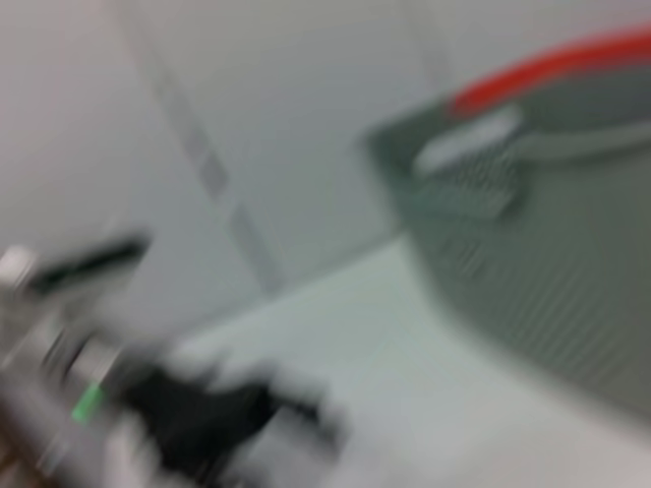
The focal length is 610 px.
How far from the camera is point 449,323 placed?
577mm

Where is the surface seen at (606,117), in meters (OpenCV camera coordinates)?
(0.252, -0.118, 0.570)

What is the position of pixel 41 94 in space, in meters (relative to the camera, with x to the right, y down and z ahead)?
(-0.339, -0.177, 0.726)

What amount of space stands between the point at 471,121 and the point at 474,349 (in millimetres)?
236

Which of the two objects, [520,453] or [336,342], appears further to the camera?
[336,342]

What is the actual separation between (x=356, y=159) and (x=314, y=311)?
0.231m

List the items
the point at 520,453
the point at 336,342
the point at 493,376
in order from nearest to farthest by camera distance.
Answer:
the point at 520,453 < the point at 493,376 < the point at 336,342

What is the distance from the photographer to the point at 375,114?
2.799ft

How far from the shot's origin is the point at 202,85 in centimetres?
77.9

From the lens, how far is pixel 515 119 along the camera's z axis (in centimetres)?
62.8

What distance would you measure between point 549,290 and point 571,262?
0.113 feet

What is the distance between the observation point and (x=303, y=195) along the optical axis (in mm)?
835

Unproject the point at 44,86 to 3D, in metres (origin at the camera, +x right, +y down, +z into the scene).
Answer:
(-0.335, -0.186, 0.726)

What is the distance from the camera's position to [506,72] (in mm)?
711

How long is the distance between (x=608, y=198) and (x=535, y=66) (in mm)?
412

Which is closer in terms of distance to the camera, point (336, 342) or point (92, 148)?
point (336, 342)

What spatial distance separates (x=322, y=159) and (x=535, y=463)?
541 mm

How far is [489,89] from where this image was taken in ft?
2.077

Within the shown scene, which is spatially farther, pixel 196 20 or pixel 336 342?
pixel 196 20

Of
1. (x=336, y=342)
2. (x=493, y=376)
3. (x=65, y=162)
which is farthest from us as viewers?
(x=65, y=162)

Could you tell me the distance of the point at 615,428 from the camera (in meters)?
0.374

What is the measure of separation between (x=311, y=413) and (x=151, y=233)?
1.308ft

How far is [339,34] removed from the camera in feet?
2.709
